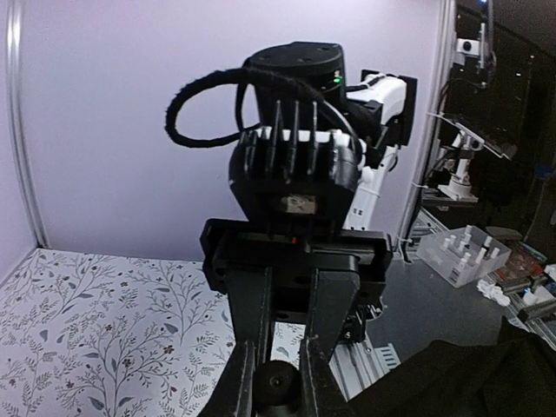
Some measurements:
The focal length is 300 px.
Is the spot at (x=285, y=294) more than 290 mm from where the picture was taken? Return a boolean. false
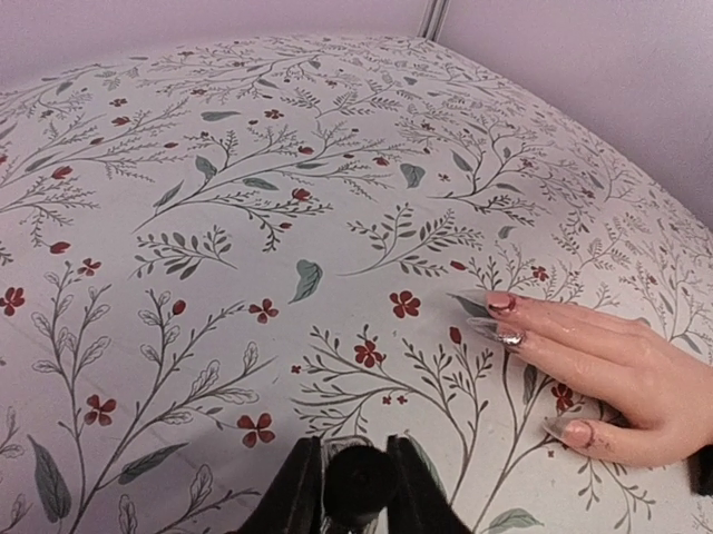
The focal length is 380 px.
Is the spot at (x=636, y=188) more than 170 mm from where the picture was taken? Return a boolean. true
